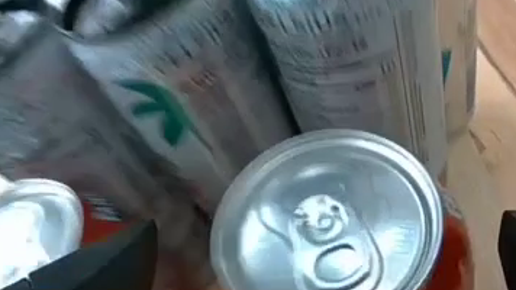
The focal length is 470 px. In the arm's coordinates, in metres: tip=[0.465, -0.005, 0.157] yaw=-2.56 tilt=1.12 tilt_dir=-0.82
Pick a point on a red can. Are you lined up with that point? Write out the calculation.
Red can: pixel (329, 242)
Where the gripper would land if lowered straight down: (315, 241)
Error right in the picture: about 0.004 m
Error up in the picture: about -0.001 m
Picture right, in the arm's axes = (cos(yaw), sin(yaw)) = (cos(-2.56), sin(-2.56)) = (-0.836, -0.549)
Picture up, in the arm's axes = (-sin(yaw), cos(yaw)) = (0.549, -0.836)
Move = error right * picture right + error up * picture up = 0.004 * (-0.836, -0.549) + (-0.001) * (0.549, -0.836) = (-0.004, -0.001) m
Goal = tip + move = (0.465, -0.005) + (-0.004, -0.001) = (0.461, -0.006) m
Length of the move = sqrt((-0.004)^2 + (-0.001)^2) = 0.004 m
Lined up (within 0.02 m)? 0.004 < 0.02, so yes
